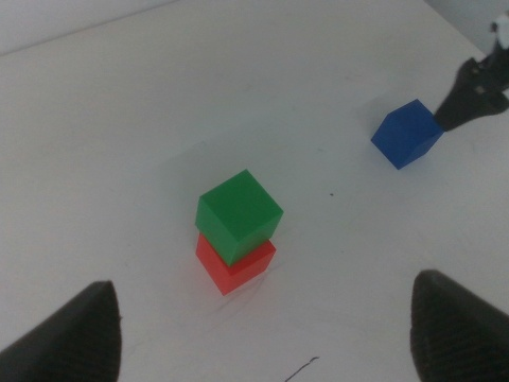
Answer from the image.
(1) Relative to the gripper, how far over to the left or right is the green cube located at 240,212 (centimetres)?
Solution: left by 1.5
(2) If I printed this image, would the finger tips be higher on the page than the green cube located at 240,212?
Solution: no
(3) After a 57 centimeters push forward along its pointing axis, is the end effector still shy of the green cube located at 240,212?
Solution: no
